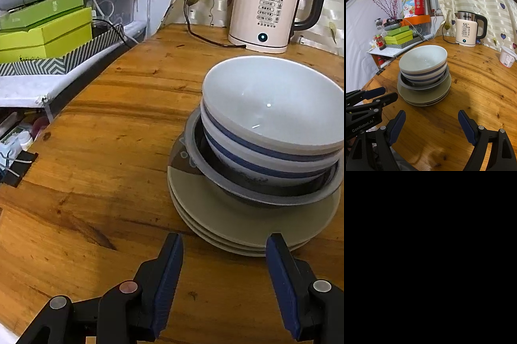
Operator: Checking: how far is the point at column 72, row 184 from my camera right now?
Options: 9 inches | 18 inches | 35 inches | 5 inches
Robot: 9 inches
Operator: How far away does the cream electric kettle at column 274, row 4 sit from the point where this was shot?
Options: 7 inches | 15 inches
Robot: 15 inches
Operator: If I drew a straight line from the cream electric kettle at column 274, row 4 to the point at column 152, row 191, how long would it be?
Options: 35 inches | 18 inches | 9 inches
Robot: 18 inches
Operator: Quick one: depth of the grey bowl at column 275, row 192?
Options: 6 inches | 1 inch | 2 inches | 3 inches
Robot: 6 inches
Operator: Which of the point at column 172, row 246 and the point at column 259, row 266 is the camera farther from?
Options: the point at column 172, row 246 | the point at column 259, row 266
Robot: the point at column 259, row 266
